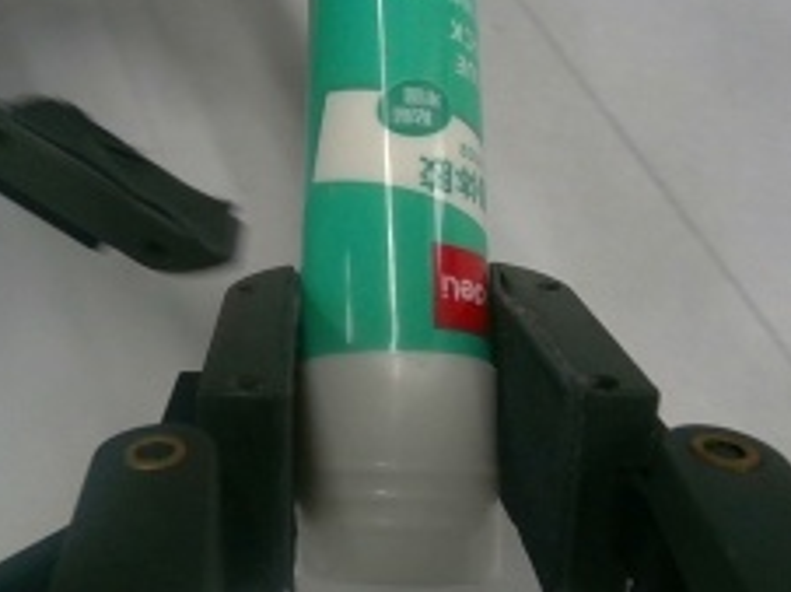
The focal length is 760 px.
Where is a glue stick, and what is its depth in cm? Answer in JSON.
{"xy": [400, 373], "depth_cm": 7.3}
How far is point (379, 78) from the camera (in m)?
0.082
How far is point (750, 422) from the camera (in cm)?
12.9
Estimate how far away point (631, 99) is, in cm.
15.6
